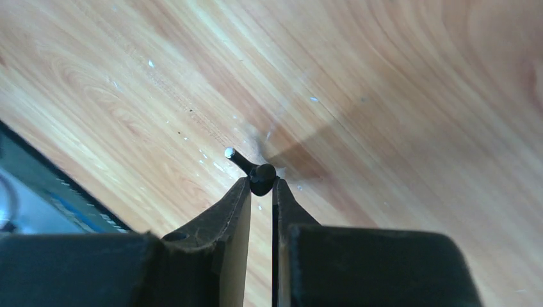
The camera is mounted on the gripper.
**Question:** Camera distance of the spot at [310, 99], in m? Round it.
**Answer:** Depth: 0.12 m.

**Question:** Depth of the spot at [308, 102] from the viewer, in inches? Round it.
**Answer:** About 5 in.

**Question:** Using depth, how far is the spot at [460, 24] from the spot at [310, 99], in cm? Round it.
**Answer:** 5 cm

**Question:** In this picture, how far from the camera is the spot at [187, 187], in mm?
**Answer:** Maybe 206 mm.

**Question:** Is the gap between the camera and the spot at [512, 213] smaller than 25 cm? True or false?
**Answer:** True

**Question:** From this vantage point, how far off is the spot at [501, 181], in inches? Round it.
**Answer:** Close to 4 in.

